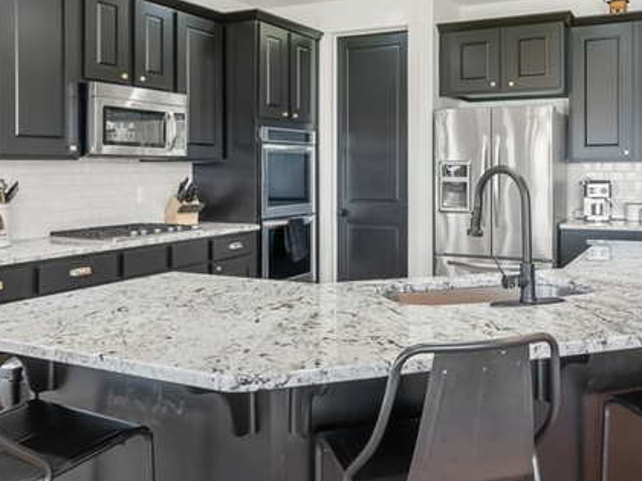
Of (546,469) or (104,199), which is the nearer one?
(546,469)

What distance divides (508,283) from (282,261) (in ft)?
9.60

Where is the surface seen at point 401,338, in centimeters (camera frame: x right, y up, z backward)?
(19, -22, -163)

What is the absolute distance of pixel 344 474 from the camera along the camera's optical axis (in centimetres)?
149

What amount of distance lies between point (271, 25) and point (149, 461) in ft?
12.1

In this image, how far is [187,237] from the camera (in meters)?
4.30

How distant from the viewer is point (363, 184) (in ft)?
17.9

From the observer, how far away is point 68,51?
12.4 feet

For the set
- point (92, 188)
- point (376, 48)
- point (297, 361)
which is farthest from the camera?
point (376, 48)

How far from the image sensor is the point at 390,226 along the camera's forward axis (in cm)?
535

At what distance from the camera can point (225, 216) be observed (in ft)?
16.5

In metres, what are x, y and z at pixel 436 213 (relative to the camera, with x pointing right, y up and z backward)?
(0.87, 0.22, -5.10)

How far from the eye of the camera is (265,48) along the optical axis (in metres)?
4.79

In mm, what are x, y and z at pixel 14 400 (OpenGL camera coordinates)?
(-846, -433, -2067)

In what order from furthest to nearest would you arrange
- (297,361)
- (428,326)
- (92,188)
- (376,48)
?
1. (376,48)
2. (92,188)
3. (428,326)
4. (297,361)

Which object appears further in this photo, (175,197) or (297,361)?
(175,197)

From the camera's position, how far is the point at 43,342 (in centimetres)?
167

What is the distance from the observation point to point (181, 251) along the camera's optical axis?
4.26 meters

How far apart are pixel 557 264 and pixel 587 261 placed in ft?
5.87

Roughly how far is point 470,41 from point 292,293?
355cm

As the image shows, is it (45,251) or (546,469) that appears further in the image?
(45,251)

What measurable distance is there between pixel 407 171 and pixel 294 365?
3.93 meters

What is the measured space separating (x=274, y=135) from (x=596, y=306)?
338cm
